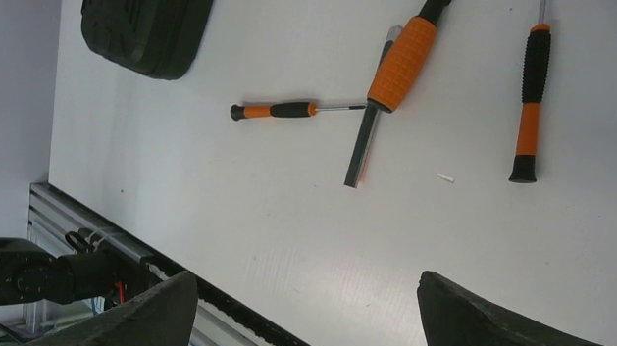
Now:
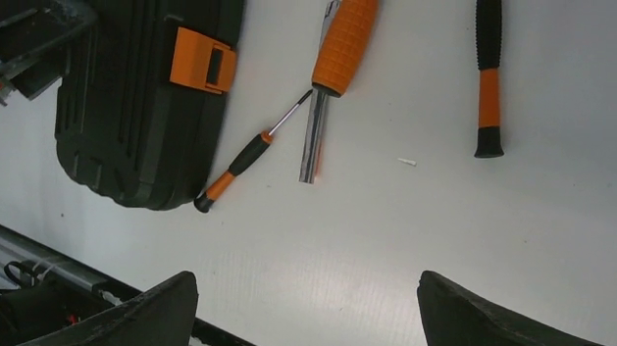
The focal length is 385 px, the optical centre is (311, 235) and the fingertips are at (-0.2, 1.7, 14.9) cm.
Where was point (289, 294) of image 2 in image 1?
[322, 286]
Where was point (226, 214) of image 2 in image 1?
[273, 206]
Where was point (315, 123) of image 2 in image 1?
[365, 134]
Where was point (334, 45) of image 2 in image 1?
[391, 67]
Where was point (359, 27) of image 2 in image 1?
[416, 53]
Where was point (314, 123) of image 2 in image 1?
[364, 135]
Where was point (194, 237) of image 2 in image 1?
[241, 224]
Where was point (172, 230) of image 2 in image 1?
[222, 216]
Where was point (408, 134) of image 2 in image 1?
[450, 152]
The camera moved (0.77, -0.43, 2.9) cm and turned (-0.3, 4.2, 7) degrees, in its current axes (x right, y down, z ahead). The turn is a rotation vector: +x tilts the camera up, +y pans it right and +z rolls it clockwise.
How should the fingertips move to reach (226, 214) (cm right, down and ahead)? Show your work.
In image 1: (273, 206)
Lens distortion: small
With the camera's turn undone = (273, 206) rotated by (0.3, -4.2, -7) degrees = (241, 210)
Shift in x = 241 - 226 = 15 px
Pixels from centre = 241 - 311 = -70 px
Depth = (focal length · move right - pixels from centre · move ahead) / shift = (385 · 0.77 - (-70) · 2.9) / 15 = (296.45 - (-203)) / 15 = 499.45 / 15 = 33.3 cm
Right of the camera = (x - centre x) · depth / focal length = (226 - 311) · 33.3 / 385 = -7.4 cm
Down from the camera = (y - centre y) · depth / focal length = (214 - 235) · 33.3 / 385 = -1.8 cm
From the fingertips = (right, down, depth) - fingertips = (-7.4, -1.8, 33.3) - (-0.2, 1.7, 14.9) = (-7.2, -3.5, 18.4) cm
Would the fingertips close on that exact spot? no
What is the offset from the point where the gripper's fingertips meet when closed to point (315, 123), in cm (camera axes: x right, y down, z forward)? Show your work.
In image 1: (365, 134)
Lens distortion: small
With the camera's turn undone = (365, 134) rotated by (0.3, -4.2, -7) degrees = (324, 128)
Shift in x = 324 - 315 = 9 px, too small to triangulate
Depth by eye ≈ 27.6 cm
Right of the camera = (x - centre x) · depth / focal length = (315 - 311) · 27.6 / 385 = 0.3 cm
Down from the camera = (y - centre y) · depth / focal length = (123 - 235) · 27.6 / 385 = -8.0 cm
From the fingertips = (right, down, depth) - fingertips = (0.3, -8.0, 27.6) - (-0.2, 1.7, 14.9) = (0.5, -9.7, 12.7) cm
Would the fingertips close on that exact spot? no
